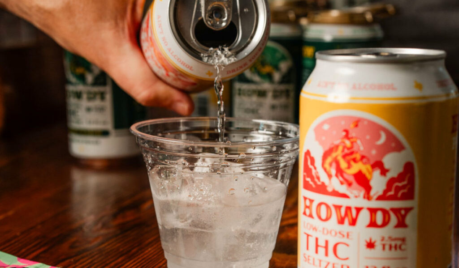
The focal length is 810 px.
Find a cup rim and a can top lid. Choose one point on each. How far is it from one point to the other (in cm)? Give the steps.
Cup rim: at (210, 142), depth ≈ 38.2 cm
Can top lid: at (381, 55), depth ≈ 37.5 cm
Gap across the image ≈ 8.9 cm
Depth gap = 38.2 - 37.5 = 0.7 cm
Distance = sqrt(gap across the image^2 + depth gap^2) = sqrt(8.9^2 + 0.7^2) = 8.9 cm
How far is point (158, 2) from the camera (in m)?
0.429
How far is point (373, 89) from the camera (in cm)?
34.5
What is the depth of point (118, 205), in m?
0.540
